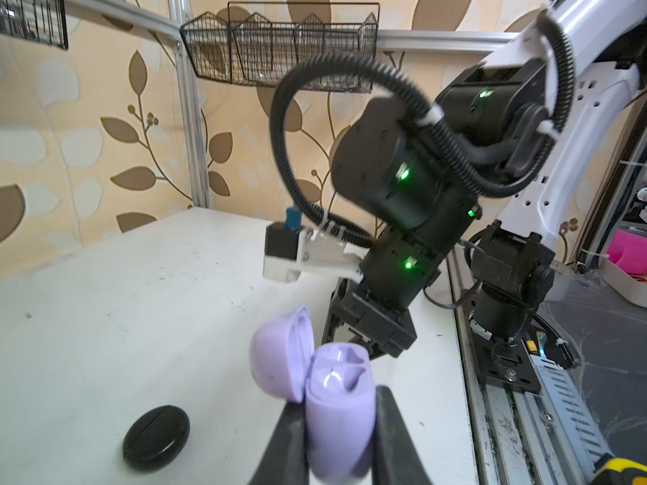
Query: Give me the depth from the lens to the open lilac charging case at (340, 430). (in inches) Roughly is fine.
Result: Approx. 3 inches.
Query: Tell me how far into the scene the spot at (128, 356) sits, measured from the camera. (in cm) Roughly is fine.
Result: Approx. 35 centimeters.
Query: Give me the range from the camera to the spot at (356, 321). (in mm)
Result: Approx. 221 millimeters.
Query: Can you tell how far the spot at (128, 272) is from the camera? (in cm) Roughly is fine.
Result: Approx. 51 centimeters.
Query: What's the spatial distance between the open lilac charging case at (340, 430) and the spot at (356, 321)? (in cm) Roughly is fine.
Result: Approx. 15 centimeters.
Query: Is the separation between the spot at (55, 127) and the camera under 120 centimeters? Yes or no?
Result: Yes.
